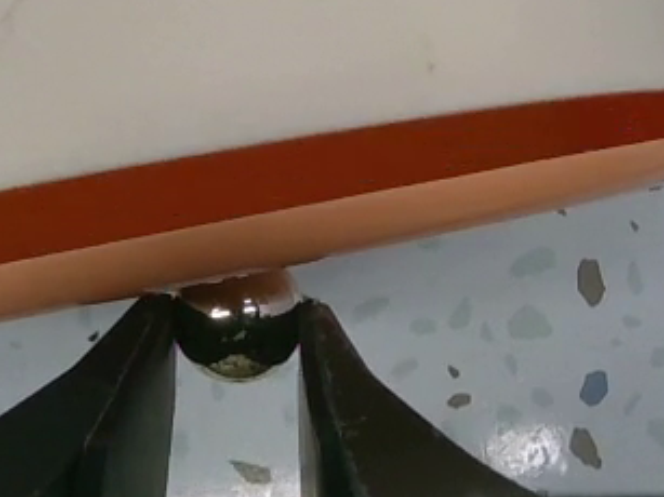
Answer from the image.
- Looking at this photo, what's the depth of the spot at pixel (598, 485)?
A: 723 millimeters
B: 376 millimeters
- B
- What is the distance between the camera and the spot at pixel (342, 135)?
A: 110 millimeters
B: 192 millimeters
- A
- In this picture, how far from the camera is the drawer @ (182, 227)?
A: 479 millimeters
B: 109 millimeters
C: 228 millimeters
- B
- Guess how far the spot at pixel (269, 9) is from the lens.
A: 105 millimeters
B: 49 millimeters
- A
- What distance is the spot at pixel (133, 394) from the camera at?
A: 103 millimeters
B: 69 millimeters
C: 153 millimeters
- A
